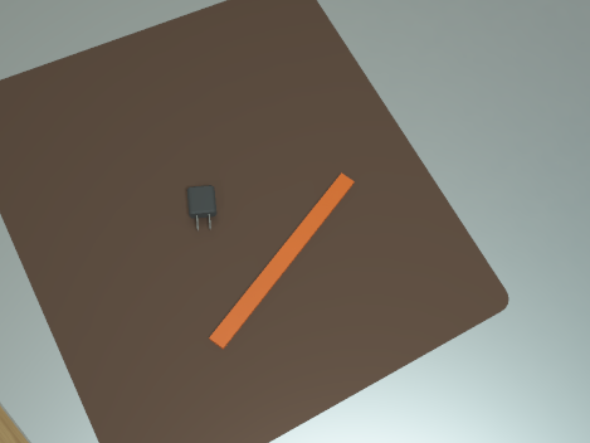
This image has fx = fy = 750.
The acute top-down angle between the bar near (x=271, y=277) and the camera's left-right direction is 54 deg.
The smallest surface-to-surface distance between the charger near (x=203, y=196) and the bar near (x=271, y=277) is 7.0 cm.
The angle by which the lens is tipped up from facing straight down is 23 deg.
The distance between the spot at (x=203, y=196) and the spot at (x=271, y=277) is 11.2 cm.
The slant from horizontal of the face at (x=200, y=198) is 0 deg.
